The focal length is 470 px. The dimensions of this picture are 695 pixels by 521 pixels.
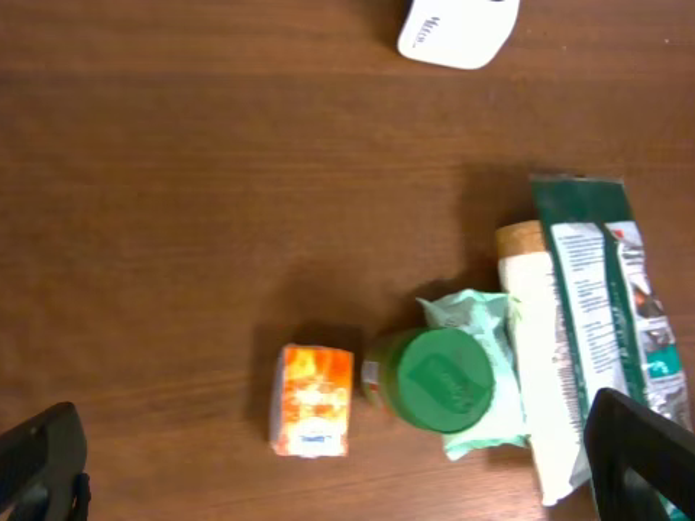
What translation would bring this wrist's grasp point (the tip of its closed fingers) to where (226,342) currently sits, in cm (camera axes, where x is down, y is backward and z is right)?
(2.8, -25.5, -8.6)

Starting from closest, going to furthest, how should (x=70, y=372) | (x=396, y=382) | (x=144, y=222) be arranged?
(x=396, y=382) < (x=70, y=372) < (x=144, y=222)

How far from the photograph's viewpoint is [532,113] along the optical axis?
462mm

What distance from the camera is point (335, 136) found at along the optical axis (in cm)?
40.5

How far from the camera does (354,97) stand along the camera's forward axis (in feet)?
1.368

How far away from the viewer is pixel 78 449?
9.2 cm

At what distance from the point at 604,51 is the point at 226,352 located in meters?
0.485

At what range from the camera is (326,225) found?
388 mm

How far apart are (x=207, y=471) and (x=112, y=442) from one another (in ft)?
0.227

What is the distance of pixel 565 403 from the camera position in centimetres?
36.9

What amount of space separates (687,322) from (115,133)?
53.9 centimetres

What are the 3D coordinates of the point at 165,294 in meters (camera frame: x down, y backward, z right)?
(0.025, -0.345, -0.136)

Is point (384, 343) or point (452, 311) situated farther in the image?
point (452, 311)

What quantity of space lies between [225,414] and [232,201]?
16.3 centimetres

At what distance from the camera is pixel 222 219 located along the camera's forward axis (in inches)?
14.45

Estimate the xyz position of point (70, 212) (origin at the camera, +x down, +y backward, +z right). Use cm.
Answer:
(-3.6, -33.9, -20.7)

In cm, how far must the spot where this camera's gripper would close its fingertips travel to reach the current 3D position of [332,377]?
24.6

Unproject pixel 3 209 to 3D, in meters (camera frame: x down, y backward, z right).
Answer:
(-0.037, -0.328, -0.250)

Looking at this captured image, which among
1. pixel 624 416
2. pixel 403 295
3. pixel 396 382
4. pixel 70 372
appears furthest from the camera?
pixel 403 295

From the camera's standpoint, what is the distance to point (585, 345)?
37.3cm

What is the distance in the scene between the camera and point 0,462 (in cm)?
6.9

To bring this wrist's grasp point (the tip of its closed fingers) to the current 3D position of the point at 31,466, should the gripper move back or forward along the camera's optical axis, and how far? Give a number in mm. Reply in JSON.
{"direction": "back", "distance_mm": 20}

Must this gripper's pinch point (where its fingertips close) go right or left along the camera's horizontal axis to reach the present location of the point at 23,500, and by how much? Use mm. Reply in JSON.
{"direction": "left", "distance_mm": 50}

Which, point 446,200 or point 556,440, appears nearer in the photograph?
point 556,440

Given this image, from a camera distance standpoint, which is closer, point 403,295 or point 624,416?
point 624,416

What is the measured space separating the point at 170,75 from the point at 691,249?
1.694 ft

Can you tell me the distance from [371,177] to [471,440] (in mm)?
222
